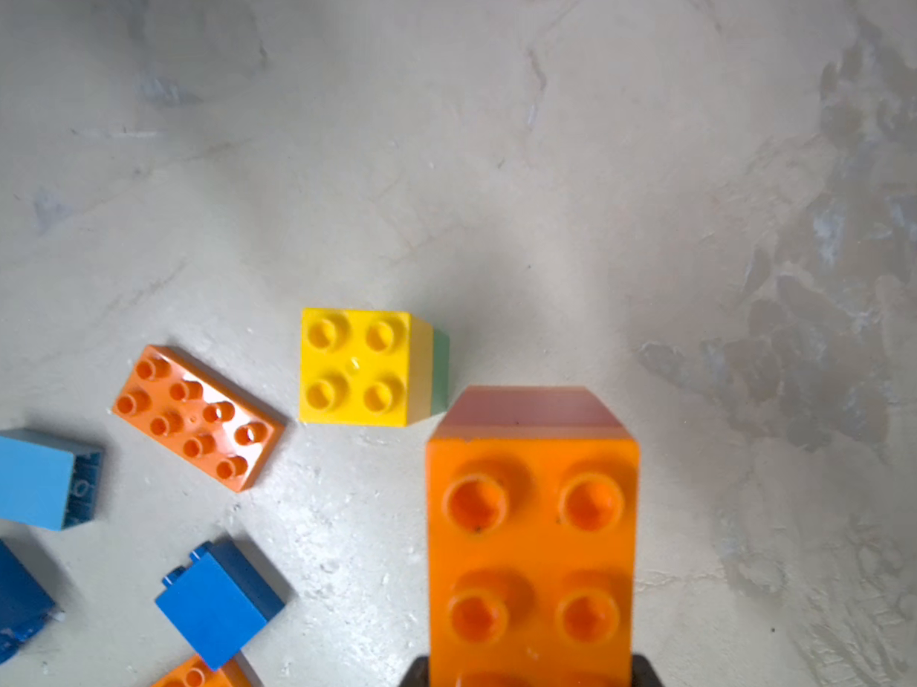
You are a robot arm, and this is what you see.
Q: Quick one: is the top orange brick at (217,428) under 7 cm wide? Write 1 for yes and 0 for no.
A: 1
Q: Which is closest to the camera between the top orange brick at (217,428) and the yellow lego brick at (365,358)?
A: Weighing the top orange brick at (217,428) against the yellow lego brick at (365,358) for camera distance, the nearer is the yellow lego brick.
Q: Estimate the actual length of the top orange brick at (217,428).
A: Tip to tip, the top orange brick at (217,428) measures about 6.4 cm.
